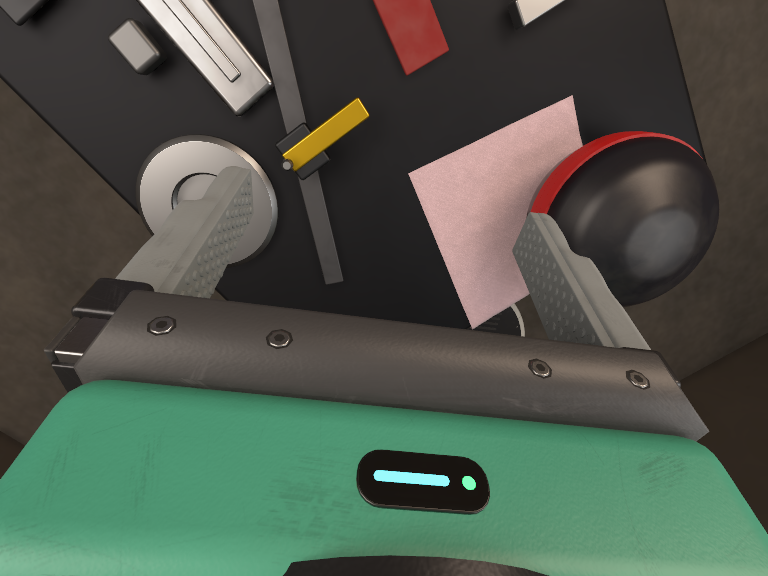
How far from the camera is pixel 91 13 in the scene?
0.575 meters

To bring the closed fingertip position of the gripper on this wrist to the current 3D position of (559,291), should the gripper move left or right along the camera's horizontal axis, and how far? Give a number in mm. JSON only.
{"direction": "right", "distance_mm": 55}

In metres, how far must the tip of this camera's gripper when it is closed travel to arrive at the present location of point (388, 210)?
0.600

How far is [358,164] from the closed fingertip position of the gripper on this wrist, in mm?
581

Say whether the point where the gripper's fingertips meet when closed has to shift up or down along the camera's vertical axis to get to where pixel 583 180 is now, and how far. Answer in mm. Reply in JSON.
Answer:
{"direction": "up", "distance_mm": 136}

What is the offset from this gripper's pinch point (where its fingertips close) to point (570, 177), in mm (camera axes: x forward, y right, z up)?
(469, 295, 146)

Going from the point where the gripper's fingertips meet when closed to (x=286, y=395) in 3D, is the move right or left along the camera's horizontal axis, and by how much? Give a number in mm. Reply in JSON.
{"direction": "left", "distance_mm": 19}

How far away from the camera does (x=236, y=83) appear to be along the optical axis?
2.022ft

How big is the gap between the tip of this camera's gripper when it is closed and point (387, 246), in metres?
0.621

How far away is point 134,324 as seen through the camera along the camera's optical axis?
70mm

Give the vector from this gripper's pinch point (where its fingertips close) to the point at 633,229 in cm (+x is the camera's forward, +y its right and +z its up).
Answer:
(42.9, 37.1, 5.7)

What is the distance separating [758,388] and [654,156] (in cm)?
197.0

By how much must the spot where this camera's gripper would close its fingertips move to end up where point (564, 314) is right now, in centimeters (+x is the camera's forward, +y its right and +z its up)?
(-3.6, 5.5, -3.9)

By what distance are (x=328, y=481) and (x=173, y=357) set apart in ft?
0.110

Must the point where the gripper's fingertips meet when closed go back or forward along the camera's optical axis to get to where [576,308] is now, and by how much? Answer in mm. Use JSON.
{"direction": "back", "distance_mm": 42}

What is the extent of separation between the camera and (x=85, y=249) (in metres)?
1.446

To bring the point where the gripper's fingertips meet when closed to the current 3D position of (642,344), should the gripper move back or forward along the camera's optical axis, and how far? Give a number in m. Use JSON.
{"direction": "back", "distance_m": 0.054}

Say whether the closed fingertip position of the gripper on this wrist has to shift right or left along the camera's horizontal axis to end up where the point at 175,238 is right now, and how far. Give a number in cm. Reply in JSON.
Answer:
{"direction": "left", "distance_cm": 6.1}

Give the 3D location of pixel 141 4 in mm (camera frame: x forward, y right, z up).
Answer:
(563, -346, 405)

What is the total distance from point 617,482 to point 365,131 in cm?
69.8
